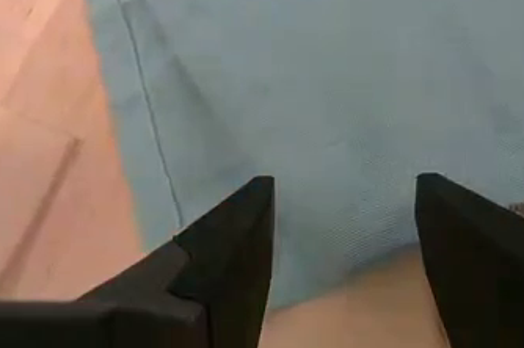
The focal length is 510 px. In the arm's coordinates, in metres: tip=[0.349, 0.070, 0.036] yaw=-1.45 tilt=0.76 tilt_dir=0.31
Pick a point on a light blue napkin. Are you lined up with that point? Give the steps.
Light blue napkin: pixel (479, 3)
Going straight down, the gripper lands at: (362, 233)
Offset right in the picture ≈ 0.041 m
Offset up in the picture ≈ 0.073 m
Picture right, in the arm's axes = (cos(yaw), sin(yaw)) = (cos(-1.45), sin(-1.45)) = (0.121, -0.993)
Picture up, in the arm's axes = (-sin(yaw), cos(yaw)) = (0.993, 0.121)
Move = offset right × picture right + offset up × picture up = 0.041 × (0.121, -0.993) + 0.073 × (0.993, 0.121) = (0.077, -0.032) m
Goal = tip + move = (0.349, 0.070) + (0.077, -0.032) = (0.426, 0.038) m
Length of the move = √(0.077² + (-0.032)²) = 0.083 m
Lined up (within 0.02 m)? 0.083 ≥ 0.02, so no
